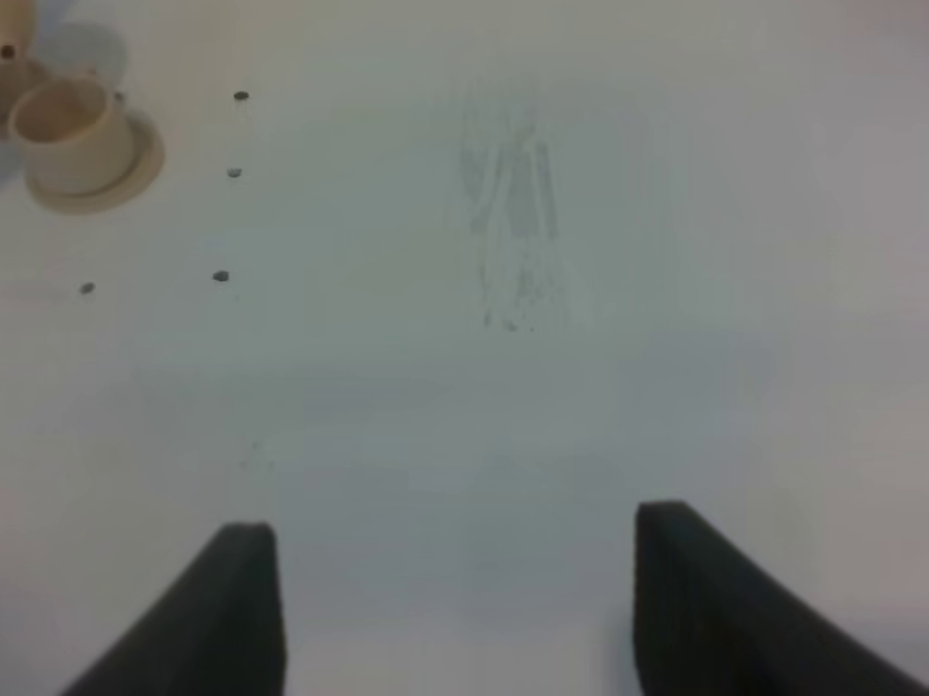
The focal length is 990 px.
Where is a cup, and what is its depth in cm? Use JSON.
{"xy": [59, 124], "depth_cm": 53.8}
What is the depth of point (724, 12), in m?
0.582
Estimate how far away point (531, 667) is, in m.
0.358
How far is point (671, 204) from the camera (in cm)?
49.2
